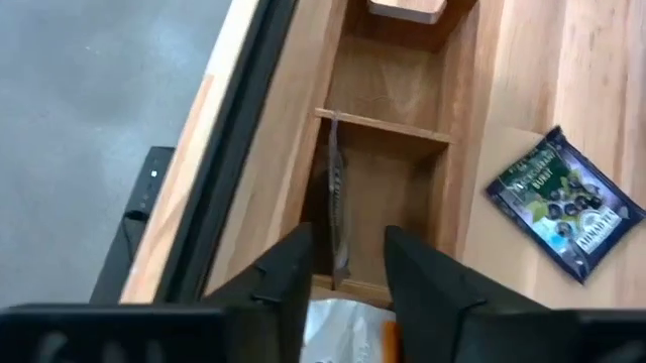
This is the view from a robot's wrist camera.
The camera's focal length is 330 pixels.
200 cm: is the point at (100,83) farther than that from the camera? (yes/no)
No.
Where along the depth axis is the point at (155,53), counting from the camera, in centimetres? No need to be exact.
The point at (155,53) sits about 111 cm away.
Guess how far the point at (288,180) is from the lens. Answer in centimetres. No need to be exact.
It's about 20 cm away.
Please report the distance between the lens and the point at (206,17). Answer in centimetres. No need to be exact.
Somewhere near 114 cm.
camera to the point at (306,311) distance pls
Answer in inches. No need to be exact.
Close to 4 in.
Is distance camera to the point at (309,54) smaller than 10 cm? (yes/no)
No.
